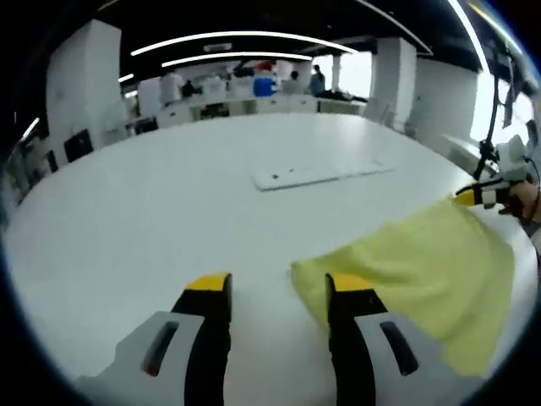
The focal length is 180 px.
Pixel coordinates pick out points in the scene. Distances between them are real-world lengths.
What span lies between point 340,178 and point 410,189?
5.47 inches

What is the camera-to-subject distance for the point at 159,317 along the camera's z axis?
0.054 meters

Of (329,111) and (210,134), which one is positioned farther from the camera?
(329,111)

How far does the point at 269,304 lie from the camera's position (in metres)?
0.117

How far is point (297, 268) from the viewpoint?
0.139m

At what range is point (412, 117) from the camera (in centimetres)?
309.2

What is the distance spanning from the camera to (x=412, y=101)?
2.953 meters

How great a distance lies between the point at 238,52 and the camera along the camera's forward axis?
4.456 meters

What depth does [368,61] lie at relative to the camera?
3.429m

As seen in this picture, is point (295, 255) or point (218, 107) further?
point (218, 107)

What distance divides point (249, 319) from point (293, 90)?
11.920 ft

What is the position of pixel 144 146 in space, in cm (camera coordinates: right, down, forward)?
(-42.3, -16.8, 44.1)

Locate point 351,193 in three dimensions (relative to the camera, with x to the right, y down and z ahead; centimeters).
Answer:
(10.5, -0.9, 24.1)

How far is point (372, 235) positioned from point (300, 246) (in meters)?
0.080

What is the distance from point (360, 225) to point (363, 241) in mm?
30

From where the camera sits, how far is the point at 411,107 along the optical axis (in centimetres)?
297.5

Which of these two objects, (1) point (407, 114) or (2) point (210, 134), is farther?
(1) point (407, 114)
